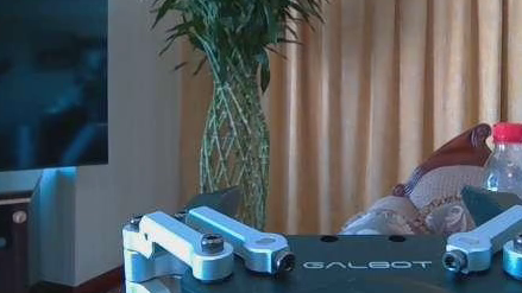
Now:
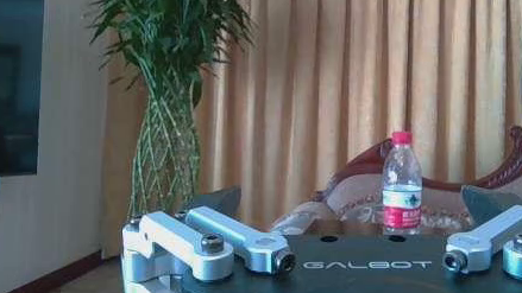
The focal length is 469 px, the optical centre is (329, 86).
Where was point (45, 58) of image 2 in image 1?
[117, 46]
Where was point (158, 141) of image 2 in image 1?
[226, 129]
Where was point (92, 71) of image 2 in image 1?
[165, 58]
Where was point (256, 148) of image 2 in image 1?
[332, 135]
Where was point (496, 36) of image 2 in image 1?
out of view
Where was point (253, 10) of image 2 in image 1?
out of view
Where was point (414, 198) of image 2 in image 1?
out of view
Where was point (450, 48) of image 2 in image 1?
out of view
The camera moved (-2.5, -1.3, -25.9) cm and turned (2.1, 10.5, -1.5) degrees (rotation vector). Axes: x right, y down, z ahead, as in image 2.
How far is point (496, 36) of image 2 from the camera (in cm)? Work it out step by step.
Match in image 1: out of view, so can't triangulate
Depth by eye: about 256.3 cm
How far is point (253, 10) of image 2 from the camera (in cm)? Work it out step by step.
Match in image 1: out of view, so can't triangulate
Depth by eye: about 281.3 cm
